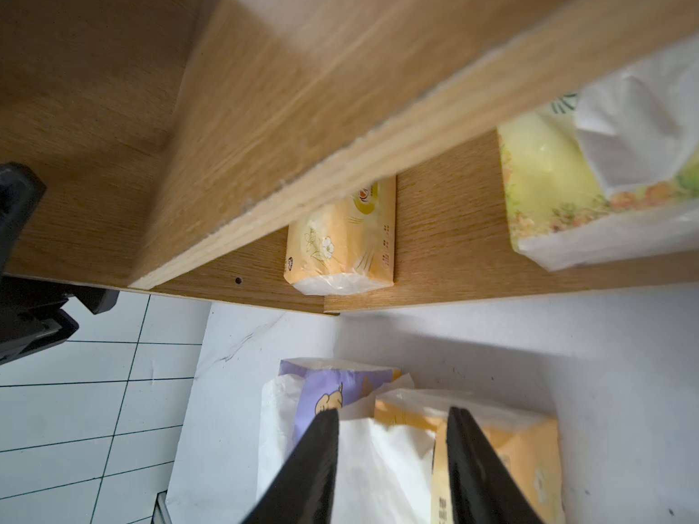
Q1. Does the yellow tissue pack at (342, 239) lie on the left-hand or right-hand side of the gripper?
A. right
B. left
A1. B

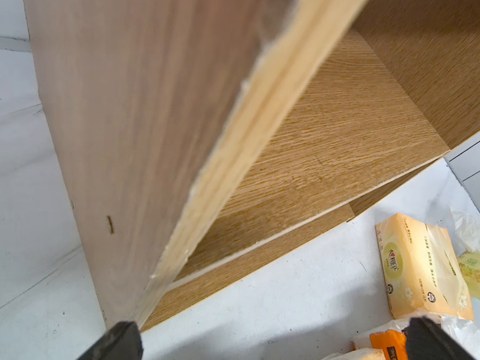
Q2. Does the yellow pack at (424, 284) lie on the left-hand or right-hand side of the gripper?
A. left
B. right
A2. B

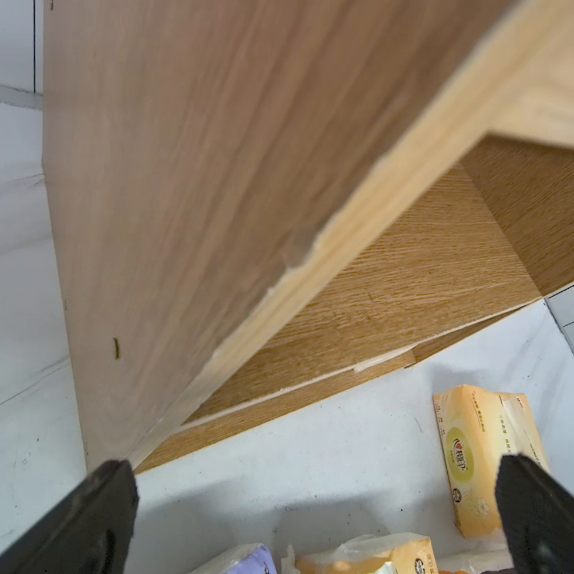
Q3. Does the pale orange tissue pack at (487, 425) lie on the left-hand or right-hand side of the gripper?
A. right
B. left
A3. A

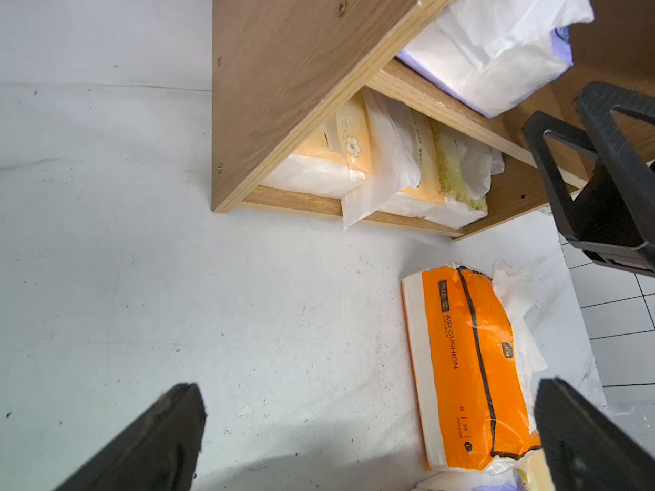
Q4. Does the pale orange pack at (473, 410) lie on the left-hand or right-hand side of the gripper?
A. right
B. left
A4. A

